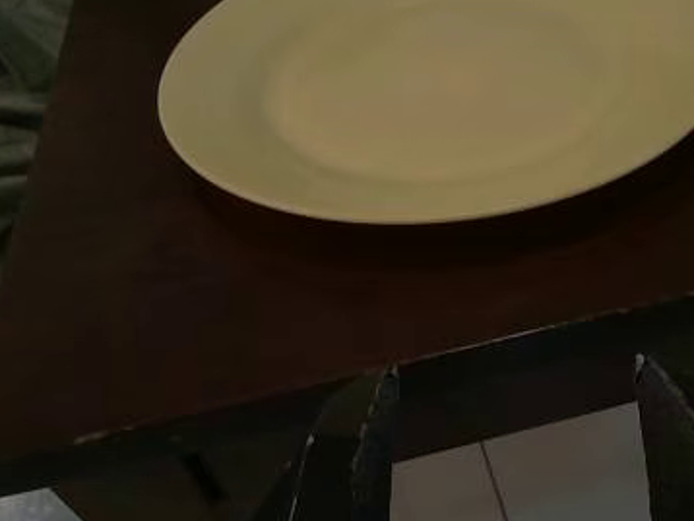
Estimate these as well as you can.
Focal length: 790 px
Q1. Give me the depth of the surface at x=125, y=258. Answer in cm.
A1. 26.8

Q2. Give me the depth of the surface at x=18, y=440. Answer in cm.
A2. 22.2

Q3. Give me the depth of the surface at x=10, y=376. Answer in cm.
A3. 24.0

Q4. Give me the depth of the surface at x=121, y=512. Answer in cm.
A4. 25.4

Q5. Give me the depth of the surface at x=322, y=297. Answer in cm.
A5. 23.7

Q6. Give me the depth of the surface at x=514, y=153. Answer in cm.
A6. 25.9

